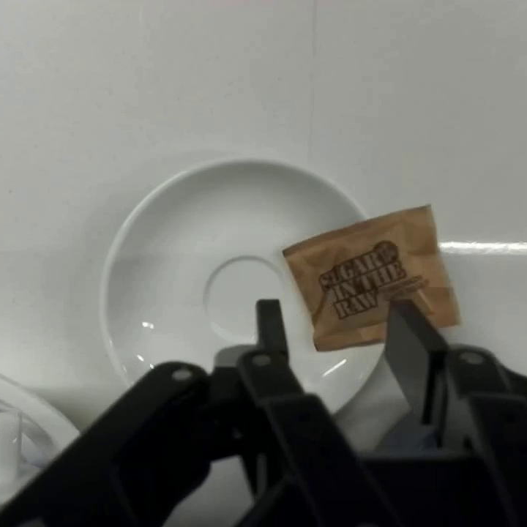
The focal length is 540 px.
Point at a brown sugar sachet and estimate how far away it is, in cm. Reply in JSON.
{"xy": [377, 277], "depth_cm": 23.5}
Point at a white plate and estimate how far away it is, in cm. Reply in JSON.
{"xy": [178, 242], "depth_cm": 22.9}
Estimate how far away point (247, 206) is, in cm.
23.0
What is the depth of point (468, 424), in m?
0.100
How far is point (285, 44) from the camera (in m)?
0.232
